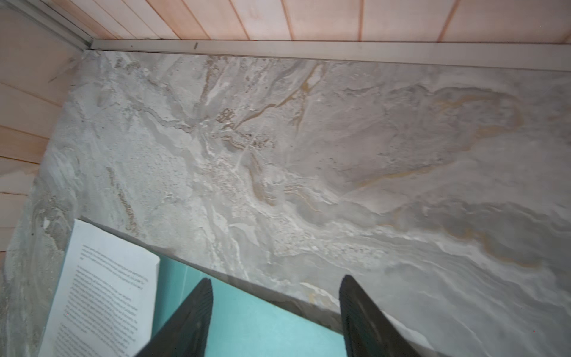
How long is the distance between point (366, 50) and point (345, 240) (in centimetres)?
16.7

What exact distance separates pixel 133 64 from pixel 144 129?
0.404ft

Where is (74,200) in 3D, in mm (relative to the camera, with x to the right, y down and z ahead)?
(-318, 37, 321)

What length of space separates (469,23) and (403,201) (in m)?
0.144

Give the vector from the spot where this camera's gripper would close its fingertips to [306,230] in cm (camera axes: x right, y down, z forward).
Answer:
(3.2, -0.5, 8.2)

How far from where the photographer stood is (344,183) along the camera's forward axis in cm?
17.1

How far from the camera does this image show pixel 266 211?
19.3 centimetres

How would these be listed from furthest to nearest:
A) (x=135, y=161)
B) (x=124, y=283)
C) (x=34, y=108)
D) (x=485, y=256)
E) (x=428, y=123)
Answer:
(x=34, y=108)
(x=135, y=161)
(x=124, y=283)
(x=428, y=123)
(x=485, y=256)

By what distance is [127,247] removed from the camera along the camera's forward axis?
0.823 feet

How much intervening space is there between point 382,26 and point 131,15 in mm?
360

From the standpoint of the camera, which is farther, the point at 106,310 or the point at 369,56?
the point at 106,310

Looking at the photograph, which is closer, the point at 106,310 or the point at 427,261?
the point at 427,261

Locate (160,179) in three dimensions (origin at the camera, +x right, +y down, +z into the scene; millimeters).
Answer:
(-143, 5, 256)

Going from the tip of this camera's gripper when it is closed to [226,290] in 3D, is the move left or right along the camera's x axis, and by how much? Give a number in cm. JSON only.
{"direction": "left", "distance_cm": 4.3}

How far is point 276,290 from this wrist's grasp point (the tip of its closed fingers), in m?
0.093

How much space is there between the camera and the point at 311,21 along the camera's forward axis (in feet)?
0.683

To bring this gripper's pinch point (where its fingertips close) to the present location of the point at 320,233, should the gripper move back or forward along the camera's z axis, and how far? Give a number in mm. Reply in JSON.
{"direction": "forward", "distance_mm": 77}

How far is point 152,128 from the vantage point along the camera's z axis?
0.279m

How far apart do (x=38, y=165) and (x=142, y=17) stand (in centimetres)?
39.9

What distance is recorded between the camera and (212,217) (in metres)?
0.216

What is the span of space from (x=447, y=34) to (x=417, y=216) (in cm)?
15.0

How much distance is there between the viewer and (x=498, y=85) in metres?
0.144

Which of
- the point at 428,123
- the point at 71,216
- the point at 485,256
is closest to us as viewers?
the point at 485,256

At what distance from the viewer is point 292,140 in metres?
0.196

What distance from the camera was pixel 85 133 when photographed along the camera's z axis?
34.4 centimetres

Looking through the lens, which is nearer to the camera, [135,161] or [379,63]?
[379,63]

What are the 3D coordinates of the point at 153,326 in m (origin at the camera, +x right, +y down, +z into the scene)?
(-0.129, 0.155, 0.218)
